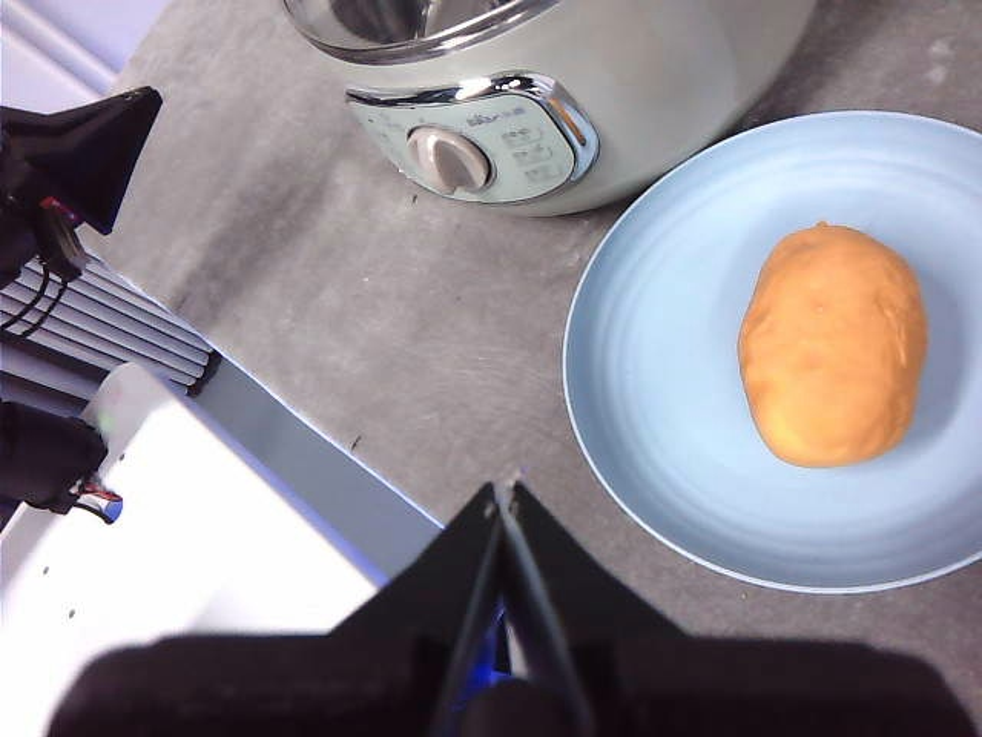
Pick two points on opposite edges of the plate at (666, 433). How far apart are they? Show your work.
Physical span ≈ 19.7 cm
Edges: (772, 125), (772, 585)
Apparent span = 585 - 125 = 460 px
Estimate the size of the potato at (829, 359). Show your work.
Physical span ≈ 8.6 cm
Edges: (808, 465), (855, 230)
Apparent span = √((855 - 808)² + (465 - 230)²) = 240 px
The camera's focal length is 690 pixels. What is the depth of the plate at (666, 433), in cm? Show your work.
Depth = focal length × physical span / apparent span = 690 × 19.7 / 460 = 29.6 cm
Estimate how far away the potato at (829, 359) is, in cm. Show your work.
Depth = focal length × physical span / apparent span = 690 × 8.6 / 240 = 24.7 cm
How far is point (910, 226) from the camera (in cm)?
28.6
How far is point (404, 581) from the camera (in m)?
0.092
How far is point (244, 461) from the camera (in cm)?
43.0
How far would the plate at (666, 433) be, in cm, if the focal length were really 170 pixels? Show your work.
Depth = focal length × physical span / apparent span = 170 × 19.7 / 460 = 7.3 cm
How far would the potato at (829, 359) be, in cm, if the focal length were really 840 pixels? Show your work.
Depth = focal length × physical span / apparent span = 840 × 8.6 / 240 = 30.1 cm
